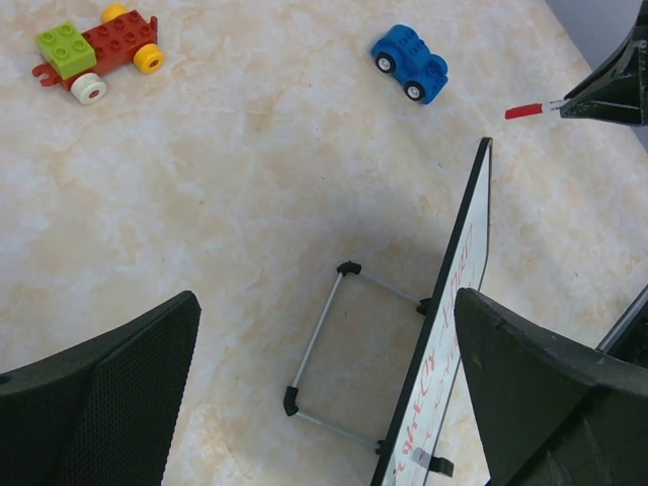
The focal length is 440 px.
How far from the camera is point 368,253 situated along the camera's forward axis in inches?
18.31

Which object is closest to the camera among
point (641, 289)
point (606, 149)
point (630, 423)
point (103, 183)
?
point (630, 423)

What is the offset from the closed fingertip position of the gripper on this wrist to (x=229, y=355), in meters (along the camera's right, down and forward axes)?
(-0.086, 0.081, 0.241)

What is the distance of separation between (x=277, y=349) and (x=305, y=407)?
0.192ft

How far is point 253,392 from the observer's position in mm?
390

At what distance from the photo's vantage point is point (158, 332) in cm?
11.2

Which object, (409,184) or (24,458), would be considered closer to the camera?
(24,458)

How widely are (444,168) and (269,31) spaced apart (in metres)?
0.258

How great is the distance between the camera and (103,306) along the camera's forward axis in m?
0.364

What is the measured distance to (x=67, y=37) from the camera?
1.190 ft

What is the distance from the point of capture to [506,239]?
540 mm

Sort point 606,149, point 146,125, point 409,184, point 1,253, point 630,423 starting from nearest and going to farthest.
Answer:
point 630,423
point 1,253
point 146,125
point 409,184
point 606,149

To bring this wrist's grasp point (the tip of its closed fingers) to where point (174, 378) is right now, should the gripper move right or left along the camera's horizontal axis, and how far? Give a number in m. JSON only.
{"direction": "left", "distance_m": 0.043}

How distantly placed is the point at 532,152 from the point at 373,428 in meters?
0.421

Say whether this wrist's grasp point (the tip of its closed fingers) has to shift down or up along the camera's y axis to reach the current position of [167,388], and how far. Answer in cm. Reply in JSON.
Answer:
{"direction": "down", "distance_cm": 2.0}

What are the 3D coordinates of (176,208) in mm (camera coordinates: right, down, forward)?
(-137, -32, 406)

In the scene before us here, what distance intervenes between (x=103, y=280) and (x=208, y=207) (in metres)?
0.111

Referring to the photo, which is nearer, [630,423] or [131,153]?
[630,423]

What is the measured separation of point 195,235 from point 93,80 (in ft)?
0.531

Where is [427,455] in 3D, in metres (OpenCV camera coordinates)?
(0.091, 0.187, 0.383)

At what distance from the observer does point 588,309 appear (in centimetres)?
56.0

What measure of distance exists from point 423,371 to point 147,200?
0.927 feet

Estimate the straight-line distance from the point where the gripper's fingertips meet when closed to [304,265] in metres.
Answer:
0.288

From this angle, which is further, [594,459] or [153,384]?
[153,384]

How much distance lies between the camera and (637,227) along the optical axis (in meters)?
0.636

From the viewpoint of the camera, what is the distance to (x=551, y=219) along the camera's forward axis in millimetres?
576

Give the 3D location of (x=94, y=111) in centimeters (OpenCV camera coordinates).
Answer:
(-21.1, -12.1, 40.1)
